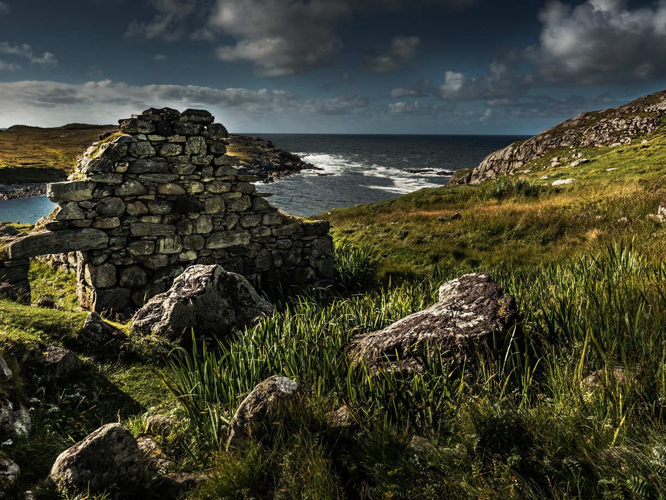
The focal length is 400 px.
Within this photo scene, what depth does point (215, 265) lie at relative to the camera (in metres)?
6.87

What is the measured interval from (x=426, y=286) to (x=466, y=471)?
19.7 feet

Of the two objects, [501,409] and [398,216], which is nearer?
[501,409]

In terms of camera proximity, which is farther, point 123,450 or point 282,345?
point 282,345

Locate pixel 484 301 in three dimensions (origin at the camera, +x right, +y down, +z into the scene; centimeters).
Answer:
(175, 59, 465)

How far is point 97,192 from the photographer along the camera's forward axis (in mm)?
7642

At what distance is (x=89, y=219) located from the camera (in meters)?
7.67

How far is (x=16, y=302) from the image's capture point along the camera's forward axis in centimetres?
637

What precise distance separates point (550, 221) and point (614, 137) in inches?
1167

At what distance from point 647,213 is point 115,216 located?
43.1ft

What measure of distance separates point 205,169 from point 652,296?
7.92 meters

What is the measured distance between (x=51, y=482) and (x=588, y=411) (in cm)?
398

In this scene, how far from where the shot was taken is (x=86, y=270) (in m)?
8.08

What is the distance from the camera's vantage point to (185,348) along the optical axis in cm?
599

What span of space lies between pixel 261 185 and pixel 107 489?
53.1m

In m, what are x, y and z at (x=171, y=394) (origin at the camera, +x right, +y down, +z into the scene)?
(-1.98, 1.76, 4.73)

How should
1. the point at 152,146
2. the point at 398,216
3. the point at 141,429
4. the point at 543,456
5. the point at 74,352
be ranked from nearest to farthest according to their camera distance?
the point at 543,456 → the point at 141,429 → the point at 74,352 → the point at 152,146 → the point at 398,216

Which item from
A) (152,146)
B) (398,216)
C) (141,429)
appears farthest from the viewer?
(398,216)

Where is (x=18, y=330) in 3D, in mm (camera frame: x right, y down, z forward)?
(-4016, 1018, 4864)

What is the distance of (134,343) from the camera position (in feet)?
18.7

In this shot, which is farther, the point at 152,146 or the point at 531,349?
the point at 152,146

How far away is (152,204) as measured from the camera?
8.23 meters

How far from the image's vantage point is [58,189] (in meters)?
7.26
